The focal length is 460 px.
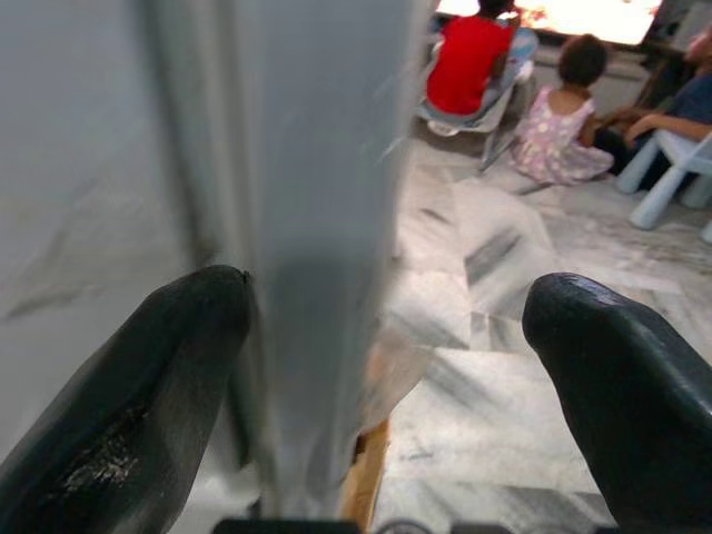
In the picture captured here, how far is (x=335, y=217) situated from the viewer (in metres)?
0.092

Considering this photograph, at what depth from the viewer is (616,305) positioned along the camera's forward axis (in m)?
0.077

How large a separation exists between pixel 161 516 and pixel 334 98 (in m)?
0.071

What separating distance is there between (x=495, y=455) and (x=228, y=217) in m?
0.956

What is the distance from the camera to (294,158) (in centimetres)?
8.2

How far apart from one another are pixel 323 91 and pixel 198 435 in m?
0.061

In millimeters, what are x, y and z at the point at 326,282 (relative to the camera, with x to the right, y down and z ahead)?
(-7, 4, 101)

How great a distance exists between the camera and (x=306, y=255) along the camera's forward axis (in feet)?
0.303

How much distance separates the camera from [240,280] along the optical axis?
0.275ft

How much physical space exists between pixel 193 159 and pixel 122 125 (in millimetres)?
12

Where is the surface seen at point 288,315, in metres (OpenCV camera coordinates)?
(-0.016, 0.011, 0.099)

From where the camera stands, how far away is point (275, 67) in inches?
2.84

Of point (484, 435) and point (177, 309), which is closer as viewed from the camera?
point (177, 309)

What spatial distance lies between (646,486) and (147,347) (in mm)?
75

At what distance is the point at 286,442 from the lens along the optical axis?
14.6cm

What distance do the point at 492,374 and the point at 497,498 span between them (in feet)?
0.906

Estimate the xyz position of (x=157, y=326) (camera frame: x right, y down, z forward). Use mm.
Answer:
(-31, 9, 68)

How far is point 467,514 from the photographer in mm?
823

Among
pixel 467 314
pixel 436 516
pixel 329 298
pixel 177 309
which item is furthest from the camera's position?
pixel 467 314

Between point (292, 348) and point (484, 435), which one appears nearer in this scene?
point (292, 348)

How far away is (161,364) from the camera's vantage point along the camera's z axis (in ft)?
0.205

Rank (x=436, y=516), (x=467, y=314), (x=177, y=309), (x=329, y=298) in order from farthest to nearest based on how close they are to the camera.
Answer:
(x=467, y=314) → (x=436, y=516) → (x=329, y=298) → (x=177, y=309)

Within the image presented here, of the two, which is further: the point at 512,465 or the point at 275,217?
the point at 512,465
